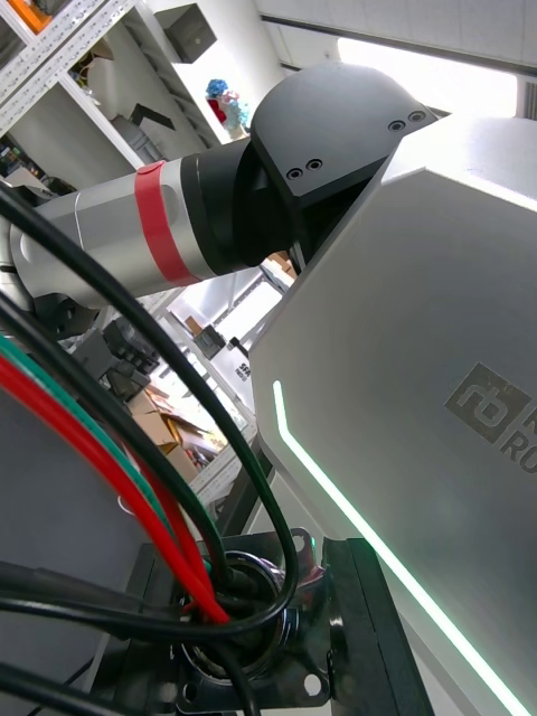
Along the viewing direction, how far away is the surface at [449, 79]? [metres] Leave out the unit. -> 2.303
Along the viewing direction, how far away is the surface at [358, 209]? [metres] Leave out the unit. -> 0.162
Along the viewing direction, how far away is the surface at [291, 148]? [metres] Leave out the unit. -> 0.235
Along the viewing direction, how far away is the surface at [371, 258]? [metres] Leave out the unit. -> 0.154
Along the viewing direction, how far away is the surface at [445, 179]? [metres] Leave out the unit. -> 0.140
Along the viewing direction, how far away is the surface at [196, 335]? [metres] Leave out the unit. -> 3.420
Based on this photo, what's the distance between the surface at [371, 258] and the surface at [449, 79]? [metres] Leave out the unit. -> 2.750
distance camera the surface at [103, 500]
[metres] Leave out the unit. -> 2.411
